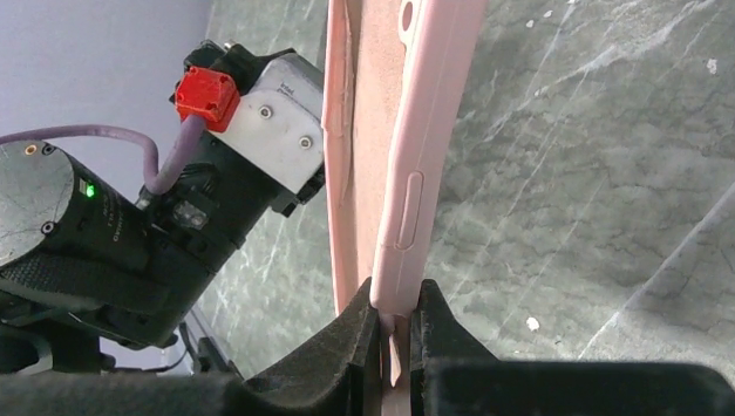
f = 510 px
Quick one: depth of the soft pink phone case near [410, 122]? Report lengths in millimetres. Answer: That's 94 millimetres.
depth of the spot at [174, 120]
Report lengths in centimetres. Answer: Its depth is about 74 centimetres.
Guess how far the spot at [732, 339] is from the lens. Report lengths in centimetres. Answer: Looks like 16 centimetres.
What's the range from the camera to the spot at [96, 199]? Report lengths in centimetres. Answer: I'd say 21 centimetres.
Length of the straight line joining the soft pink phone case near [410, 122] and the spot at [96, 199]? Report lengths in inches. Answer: 7 inches
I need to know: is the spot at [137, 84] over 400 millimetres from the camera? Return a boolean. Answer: True
